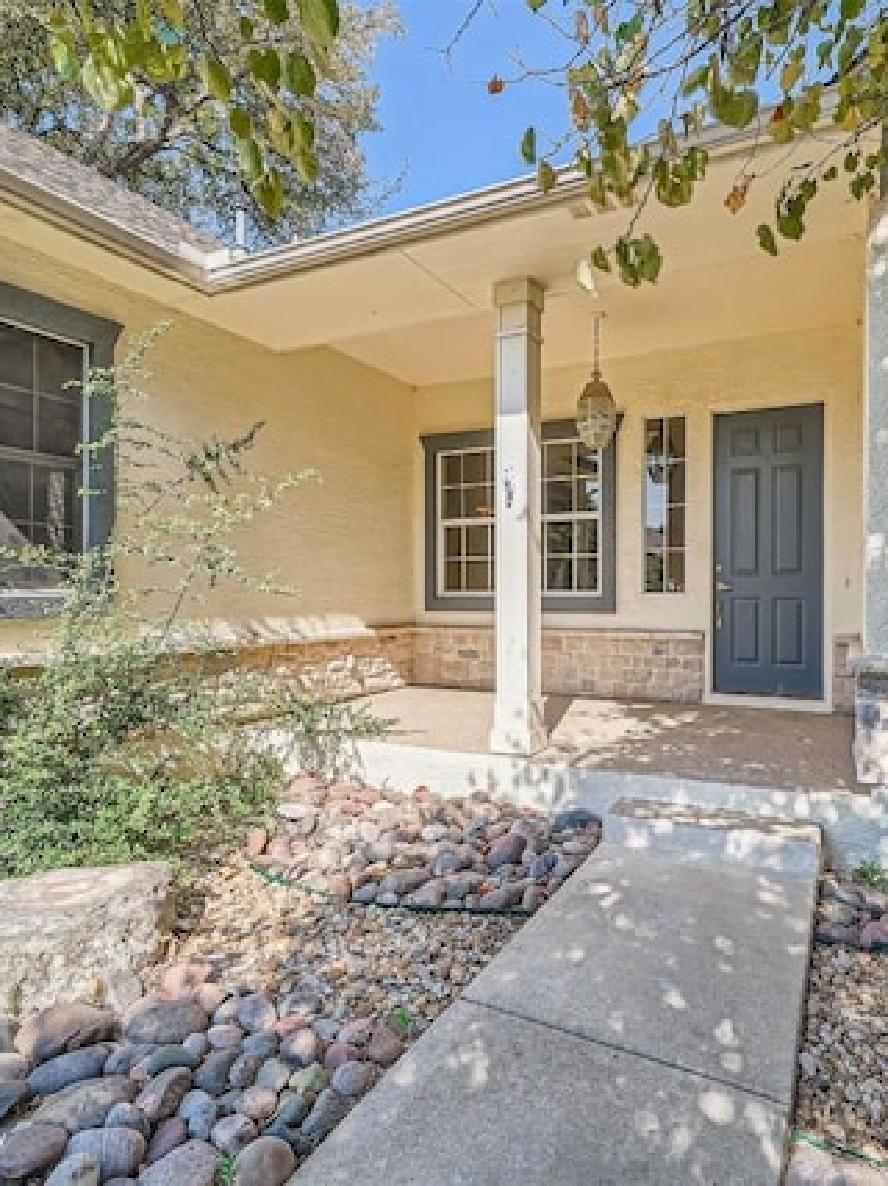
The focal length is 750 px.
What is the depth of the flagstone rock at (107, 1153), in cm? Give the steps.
Edge pixels: (67, 1153), (146, 1153)
Actual size ≈ 18.3 cm
Apparent size = 146 − 67 = 79 px
Distance = focal length × actual size ÷ apparent size = 750 × 18.3 ÷ 79 = 173.7 cm
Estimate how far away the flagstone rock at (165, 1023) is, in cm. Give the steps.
Edge pixels: (120, 1024), (209, 1018)
Actual size ≈ 26.7 cm
Apparent size = √((209 − 120)² + (1024 − 1018)²) = 89 px
Distance = focal length × actual size ÷ apparent size = 750 × 26.7 ÷ 89 = 225.0 cm
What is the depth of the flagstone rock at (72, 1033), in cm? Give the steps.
Edge pixels: (16, 1047), (111, 1011)
Actual size ≈ 30.0 cm
Apparent size = √((111 − 16)² + (1047 − 1011)²) = 102 px
Distance = focal length × actual size ÷ apparent size = 750 × 30.0 ÷ 102 = 220.6 cm
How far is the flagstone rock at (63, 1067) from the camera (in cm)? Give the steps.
Edge pixels: (27, 1083), (110, 1052)
Actual size ≈ 24.1 cm
Apparent size = √((110 − 27)² + (1083 − 1052)²) = 89 px
Distance = focal length × actual size ÷ apparent size = 750 × 24.1 ÷ 89 = 203.1 cm
